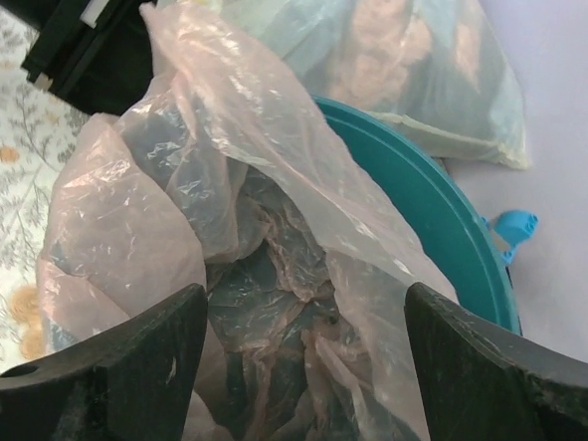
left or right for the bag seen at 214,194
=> Left.
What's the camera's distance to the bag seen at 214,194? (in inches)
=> Approximately 8.3 inches.
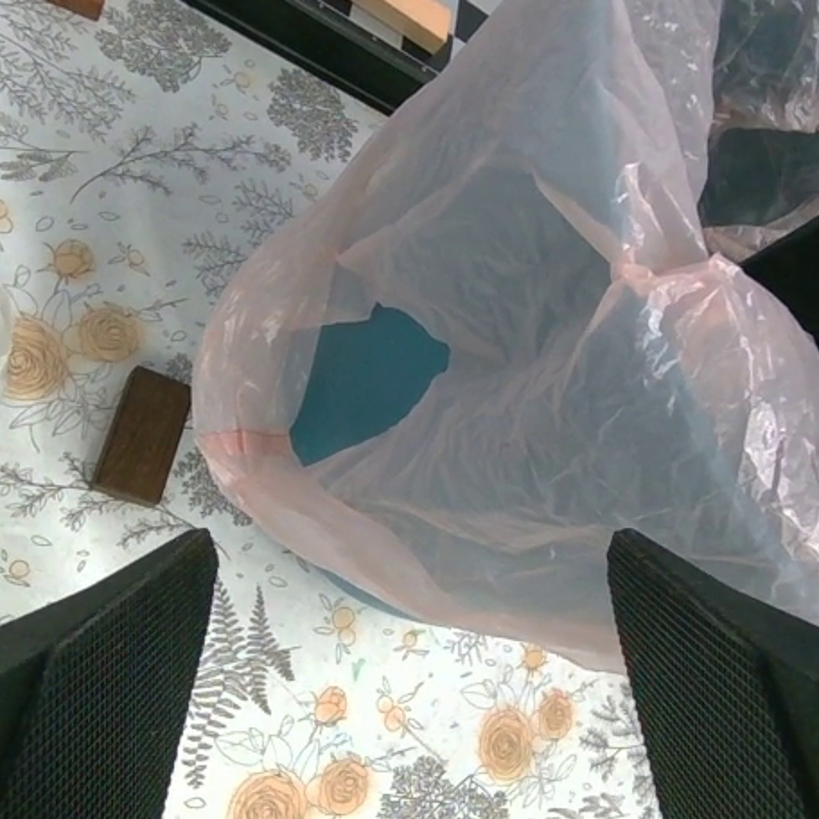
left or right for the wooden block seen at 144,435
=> Left.
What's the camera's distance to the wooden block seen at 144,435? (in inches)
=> Approximately 13.8 inches.
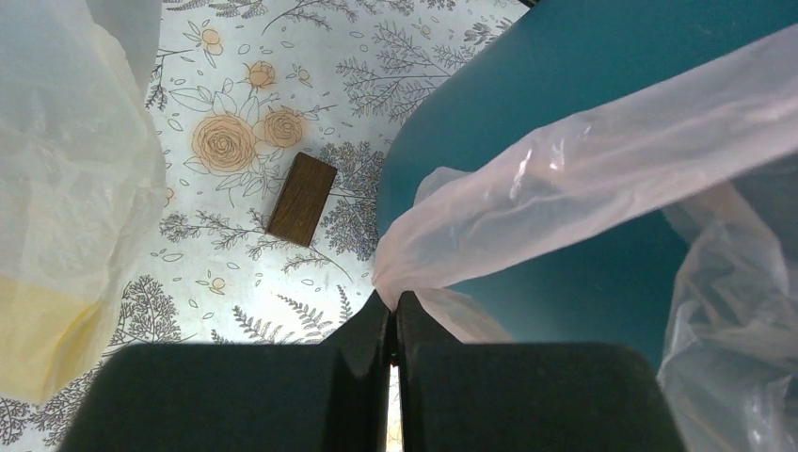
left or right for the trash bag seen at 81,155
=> Left.
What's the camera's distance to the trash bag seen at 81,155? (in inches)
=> Approximately 4.0 inches.
